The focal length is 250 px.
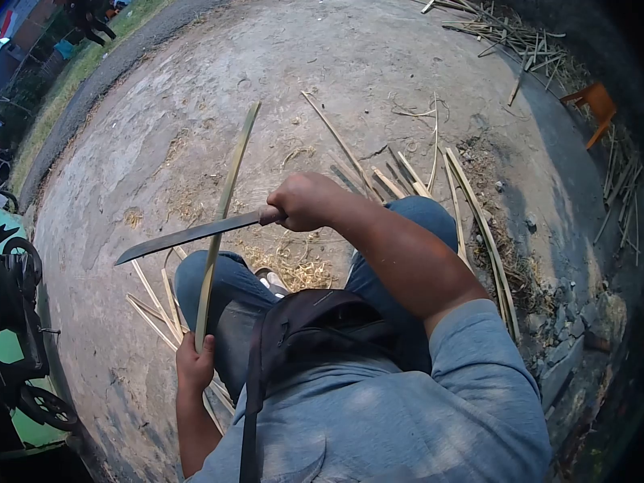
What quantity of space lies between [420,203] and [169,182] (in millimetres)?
974

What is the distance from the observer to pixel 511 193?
760 millimetres

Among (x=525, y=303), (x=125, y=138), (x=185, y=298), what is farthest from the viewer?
(x=125, y=138)

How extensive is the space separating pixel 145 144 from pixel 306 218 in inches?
46.01

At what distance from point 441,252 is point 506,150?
0.913 m

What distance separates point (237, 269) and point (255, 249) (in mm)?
355

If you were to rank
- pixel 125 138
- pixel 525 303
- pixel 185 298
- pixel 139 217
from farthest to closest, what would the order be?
1. pixel 125 138
2. pixel 139 217
3. pixel 525 303
4. pixel 185 298

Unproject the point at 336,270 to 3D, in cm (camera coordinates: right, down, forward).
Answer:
(4.7, 9.2, 77.7)

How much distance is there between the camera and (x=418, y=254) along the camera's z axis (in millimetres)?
283

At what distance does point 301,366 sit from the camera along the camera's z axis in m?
0.300

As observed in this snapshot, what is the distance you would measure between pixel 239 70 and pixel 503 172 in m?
1.348

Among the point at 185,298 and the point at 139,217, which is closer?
the point at 185,298

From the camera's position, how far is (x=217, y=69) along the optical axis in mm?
1052

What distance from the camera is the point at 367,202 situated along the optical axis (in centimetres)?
33.2

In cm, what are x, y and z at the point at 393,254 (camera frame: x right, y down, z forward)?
(8.8, 1.6, 29.8)

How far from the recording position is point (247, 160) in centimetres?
88.0

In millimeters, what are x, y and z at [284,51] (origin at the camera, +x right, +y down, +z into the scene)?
(-180, -1019, 1026)

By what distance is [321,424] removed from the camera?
22.1cm

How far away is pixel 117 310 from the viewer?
76.9 cm

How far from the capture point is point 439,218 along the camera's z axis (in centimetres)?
36.5

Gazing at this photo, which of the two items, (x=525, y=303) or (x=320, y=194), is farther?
(x=525, y=303)

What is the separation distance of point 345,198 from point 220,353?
0.346 metres
